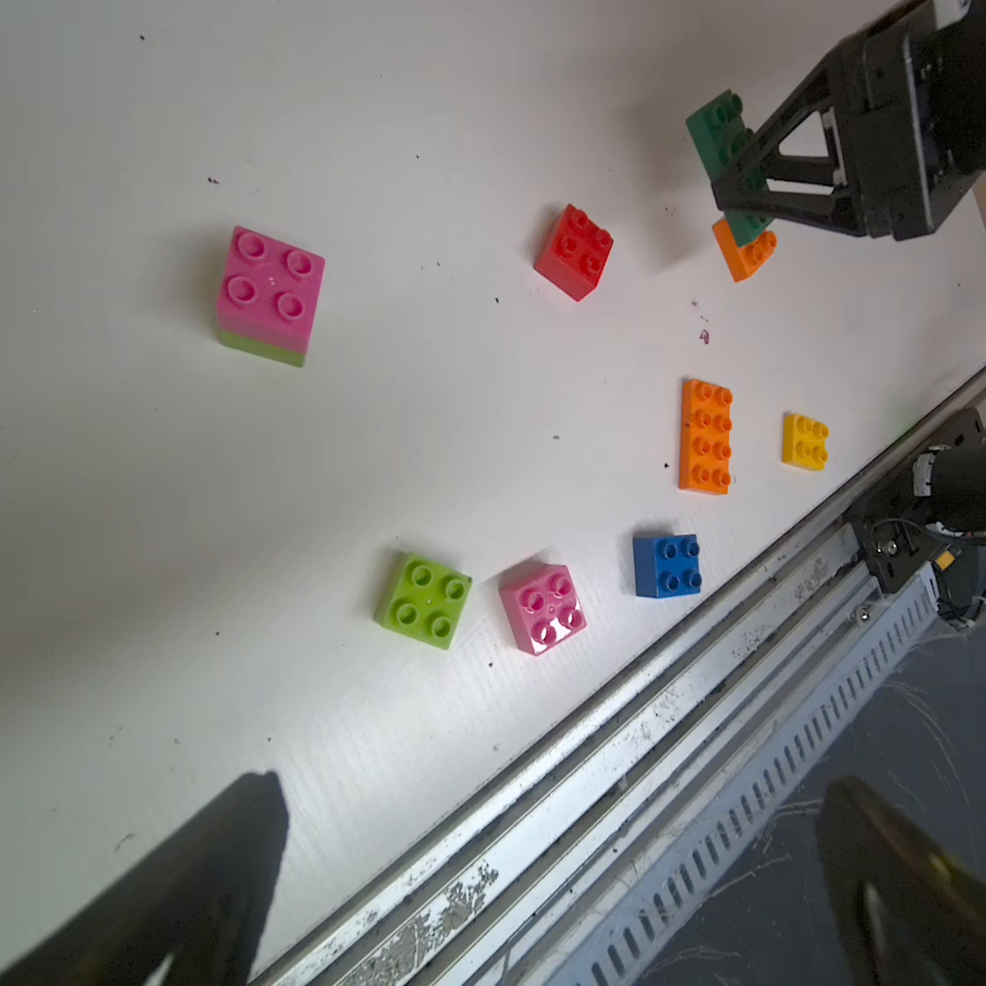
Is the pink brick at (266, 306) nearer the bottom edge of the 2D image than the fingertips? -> Nope.
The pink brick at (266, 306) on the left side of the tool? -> Yep.
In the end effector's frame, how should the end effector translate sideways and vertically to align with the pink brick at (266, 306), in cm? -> It's 10.4 cm to the left and 5.4 cm up.
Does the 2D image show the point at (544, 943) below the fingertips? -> Yep.
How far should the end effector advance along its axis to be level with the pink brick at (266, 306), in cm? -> Estimated 14.7 cm.
